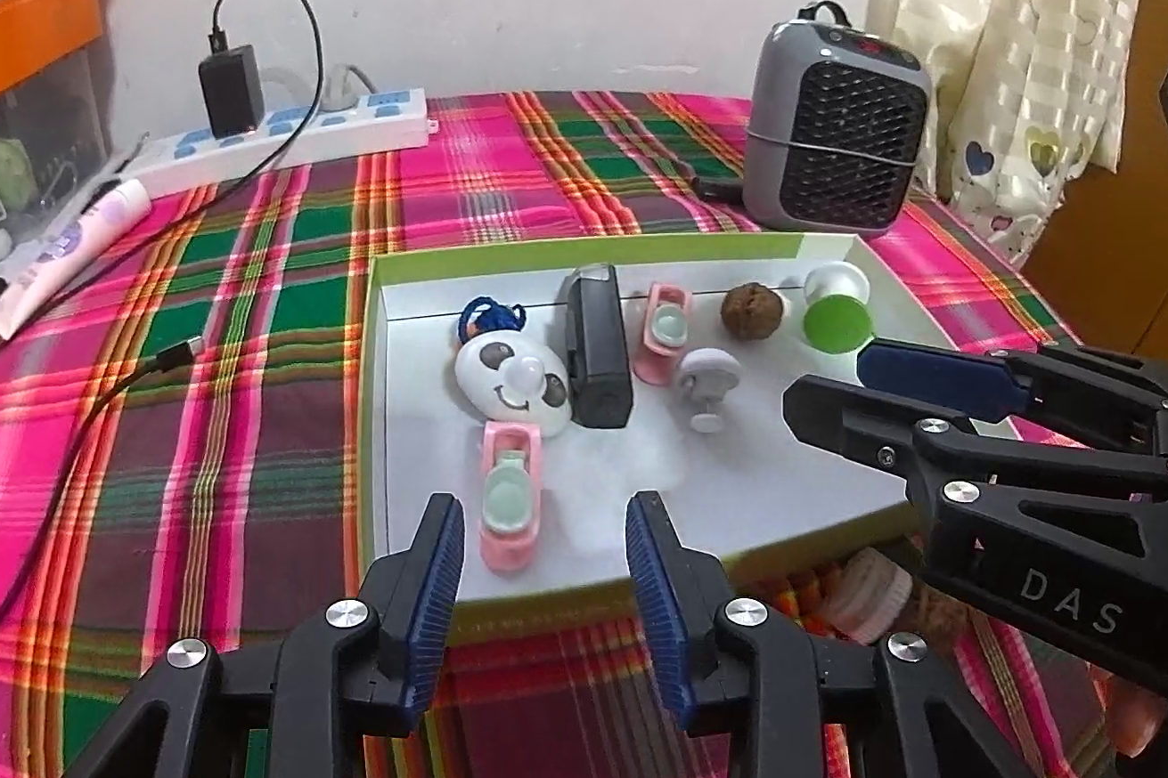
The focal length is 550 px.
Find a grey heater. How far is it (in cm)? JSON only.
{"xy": [838, 138], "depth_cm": 25.3}
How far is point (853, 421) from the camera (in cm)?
11.5
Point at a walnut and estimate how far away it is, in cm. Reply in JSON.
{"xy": [751, 312], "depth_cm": 21.7}
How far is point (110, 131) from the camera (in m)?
0.413
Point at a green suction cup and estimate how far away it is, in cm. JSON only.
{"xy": [838, 316], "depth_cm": 21.8}
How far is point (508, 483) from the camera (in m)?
0.153
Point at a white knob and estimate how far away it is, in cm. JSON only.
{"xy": [709, 383], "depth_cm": 19.5}
